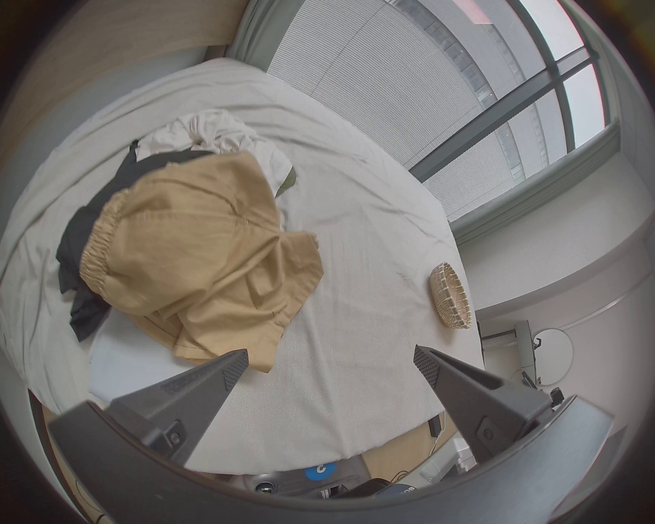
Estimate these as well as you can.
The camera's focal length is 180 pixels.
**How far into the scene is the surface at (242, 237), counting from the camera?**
19.9 cm

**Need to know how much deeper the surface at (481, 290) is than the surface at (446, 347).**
93.4 cm

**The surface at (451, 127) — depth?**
94.1 cm

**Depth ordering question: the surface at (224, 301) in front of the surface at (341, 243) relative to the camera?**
Yes

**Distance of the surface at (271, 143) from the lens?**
38.1 cm

